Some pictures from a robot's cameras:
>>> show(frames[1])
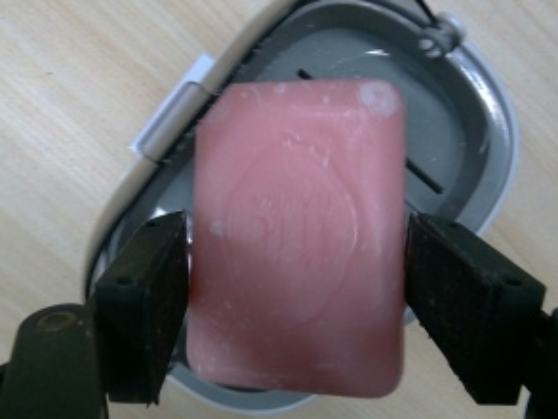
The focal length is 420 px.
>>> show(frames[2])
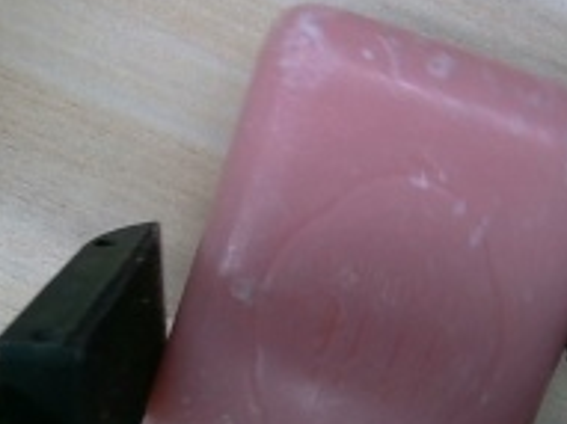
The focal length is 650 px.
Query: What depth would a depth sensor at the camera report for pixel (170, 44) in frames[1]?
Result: 15.4 centimeters
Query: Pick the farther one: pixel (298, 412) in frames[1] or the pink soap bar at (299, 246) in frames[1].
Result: pixel (298, 412) in frames[1]
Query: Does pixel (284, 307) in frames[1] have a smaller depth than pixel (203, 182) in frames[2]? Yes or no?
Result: yes
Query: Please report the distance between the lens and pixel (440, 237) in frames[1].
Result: 8.8 centimeters
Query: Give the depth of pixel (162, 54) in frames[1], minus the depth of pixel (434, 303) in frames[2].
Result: 8.3 centimeters
